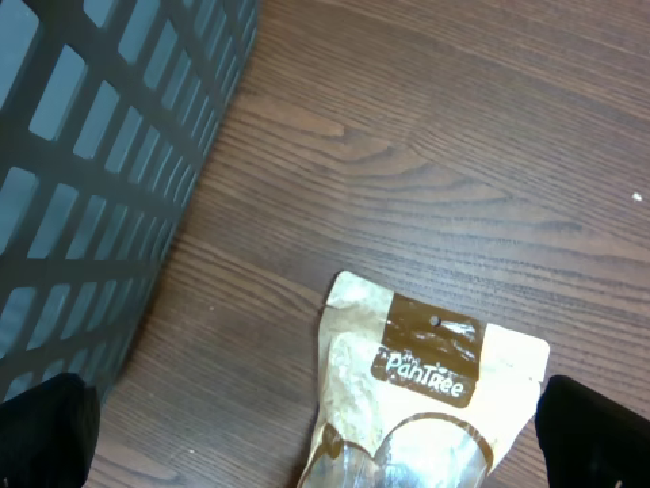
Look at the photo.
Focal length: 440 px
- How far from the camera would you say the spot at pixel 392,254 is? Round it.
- about 33 cm
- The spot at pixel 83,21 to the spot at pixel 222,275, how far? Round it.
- about 22 cm
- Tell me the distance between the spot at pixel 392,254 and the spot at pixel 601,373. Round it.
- about 17 cm
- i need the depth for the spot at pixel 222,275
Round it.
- about 33 cm
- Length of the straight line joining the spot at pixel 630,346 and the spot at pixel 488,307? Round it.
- about 11 cm
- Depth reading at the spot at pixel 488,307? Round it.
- about 33 cm
